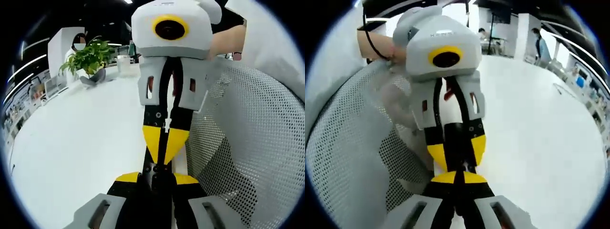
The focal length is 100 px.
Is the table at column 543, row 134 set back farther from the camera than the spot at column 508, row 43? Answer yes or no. no
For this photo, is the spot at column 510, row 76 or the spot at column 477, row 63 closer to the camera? spot at column 477, row 63
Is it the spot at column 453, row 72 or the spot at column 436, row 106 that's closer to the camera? spot at column 453, row 72
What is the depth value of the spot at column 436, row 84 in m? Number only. 0.107
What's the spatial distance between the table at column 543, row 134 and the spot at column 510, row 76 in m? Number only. 0.295
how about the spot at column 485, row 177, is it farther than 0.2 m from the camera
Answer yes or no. no
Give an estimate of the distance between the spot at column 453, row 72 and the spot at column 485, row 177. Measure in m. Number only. 0.145
